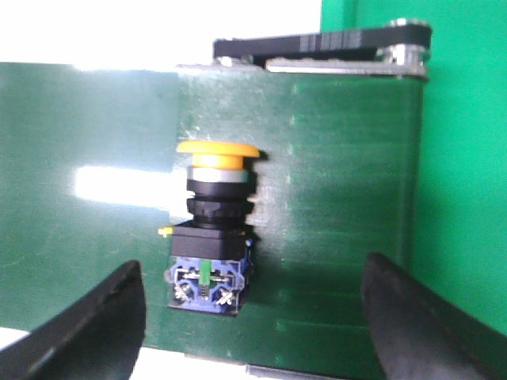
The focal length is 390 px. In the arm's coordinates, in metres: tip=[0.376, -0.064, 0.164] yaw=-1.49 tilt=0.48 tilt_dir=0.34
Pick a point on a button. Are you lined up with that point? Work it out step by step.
Button: pixel (211, 229)
Where the gripper would land: (282, 259)
Offset right in the picture ≈ -0.029 m
Offset up in the picture ≈ 0.016 m
Picture right, in the arm's axes = (cos(yaw), sin(yaw)) = (cos(-1.49), sin(-1.49)) = (0.081, -0.997)
Picture up, in the arm's axes = (-sin(yaw), cos(yaw)) = (0.997, 0.081)
Move = offset right × picture right + offset up × picture up = -0.029 × (0.081, -0.997) + 0.016 × (0.997, 0.081) = (0.014, 0.030) m
Target = tip + move = (0.376, -0.064) + (0.014, 0.030) = (0.390, -0.034) m
Length of the move = √(0.014² + 0.030²) = 0.033 m
Lined up (within 0.02 m)? 0.033 ≥ 0.02, so no
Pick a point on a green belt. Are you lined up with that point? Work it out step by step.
Green belt: pixel (333, 205)
Where the gripper would land: (282, 259)
Offset right in the picture ≈ 0.027 m
Offset up in the picture ≈ 0.027 m
Picture right, in the arm's axes = (cos(yaw), sin(yaw)) = (cos(-1.49), sin(-1.49)) = (0.081, -0.997)
Picture up, in the arm's axes = (-sin(yaw), cos(yaw)) = (0.997, 0.081)
Move = offset right × picture right + offset up × picture up = 0.027 × (0.081, -0.997) + 0.027 × (0.997, 0.081) = (0.029, -0.025) m
Target = tip + move = (0.376, -0.064) + (0.029, -0.025) = (0.405, -0.089) m
Length of the move = √(0.029² + (-0.025)²) = 0.038 m
Lined up (within 0.02 m)? 0.038 ≥ 0.02, so no
